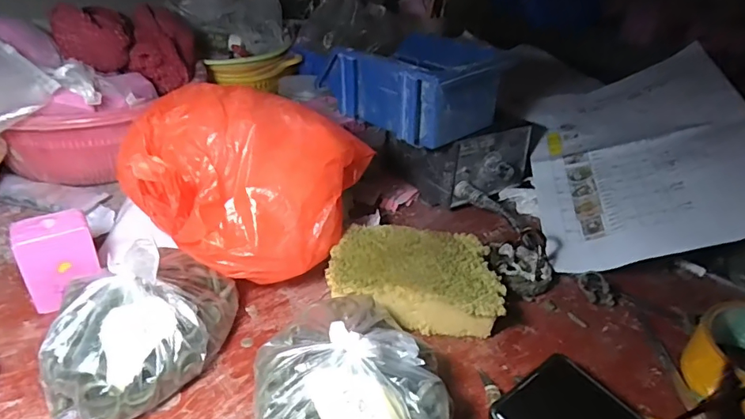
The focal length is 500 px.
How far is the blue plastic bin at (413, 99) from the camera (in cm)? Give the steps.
Edge pixels: (296, 51), (495, 99)
Physical size ≈ 21.9 cm
Size in pixels = √((495 - 296)² + (99 - 51)²) = 205 px
Depth = focal length · physical size / size in pixels = 500 · 21.9 / 205 = 53.4 cm
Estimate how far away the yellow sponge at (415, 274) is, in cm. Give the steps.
Edge pixels: (324, 272), (505, 294)
Physical size ≈ 15.4 cm
Size in pixels = √((505 - 324)² + (294 - 272)²) = 182 px
Depth = focal length · physical size / size in pixels = 500 · 15.4 / 182 = 42.3 cm
